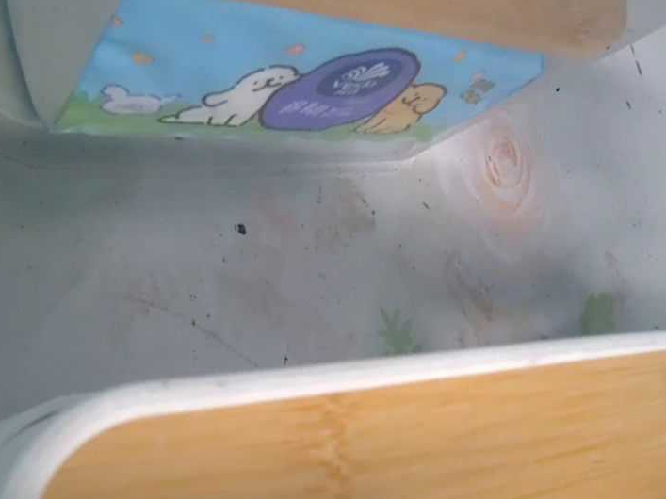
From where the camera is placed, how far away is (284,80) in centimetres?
15.5

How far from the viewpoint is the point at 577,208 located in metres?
0.334

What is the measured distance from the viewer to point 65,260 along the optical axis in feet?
0.489

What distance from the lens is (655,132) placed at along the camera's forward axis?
423 millimetres

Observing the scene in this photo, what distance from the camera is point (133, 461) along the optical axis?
0.248 feet

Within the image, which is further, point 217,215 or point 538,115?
point 538,115

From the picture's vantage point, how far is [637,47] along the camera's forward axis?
42.9 centimetres

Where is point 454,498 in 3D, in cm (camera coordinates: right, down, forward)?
(2.1, 4.1, 10.6)

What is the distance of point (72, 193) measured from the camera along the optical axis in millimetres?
155

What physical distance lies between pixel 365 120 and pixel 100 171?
77 millimetres

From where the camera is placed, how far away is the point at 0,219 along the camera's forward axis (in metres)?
0.141

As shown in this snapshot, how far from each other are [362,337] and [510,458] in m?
0.098

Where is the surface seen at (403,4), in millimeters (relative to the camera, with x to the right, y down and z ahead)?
(12, -40, 130)

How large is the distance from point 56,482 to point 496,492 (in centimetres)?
7.8

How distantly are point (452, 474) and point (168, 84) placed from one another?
0.095m

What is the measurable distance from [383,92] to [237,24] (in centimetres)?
6.3

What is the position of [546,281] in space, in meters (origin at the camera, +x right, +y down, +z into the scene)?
(0.094, 0.017, 0.301)

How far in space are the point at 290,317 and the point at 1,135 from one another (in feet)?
0.296

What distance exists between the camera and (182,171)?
0.586 feet
